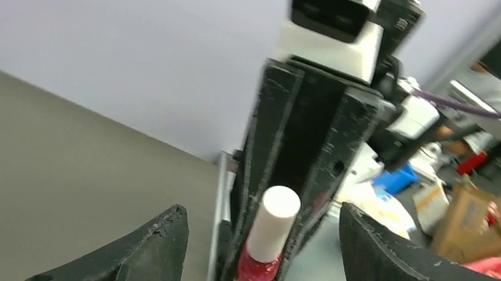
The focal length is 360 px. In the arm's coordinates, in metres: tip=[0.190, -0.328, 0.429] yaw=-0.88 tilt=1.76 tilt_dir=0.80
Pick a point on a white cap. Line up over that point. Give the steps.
White cap: at (280, 204)
Spot straight below the gripper: (261, 211)
Error right in the image: about 0.002 m
Error up in the image: about -0.003 m
Image right, in the arm's axes = (cos(yaw), sin(yaw)) = (cos(-0.88), sin(-0.88)) = (0.637, -0.771)
Image up, in the arm's axes = (-sin(yaw), cos(yaw)) = (0.771, 0.637)
Move = error right * image right + error up * image up = 0.002 * (0.637, -0.771) + (-0.003) * (0.771, 0.637) = (-0.001, -0.003) m
Target = tip + move = (0.190, -0.328) + (-0.001, -0.003) = (0.189, -0.331) m
Distance to move = sqrt((-0.001)^2 + (-0.003)^2) = 0.003 m
Lined up already (within 0.02 m)? 0.003 < 0.02, so yes
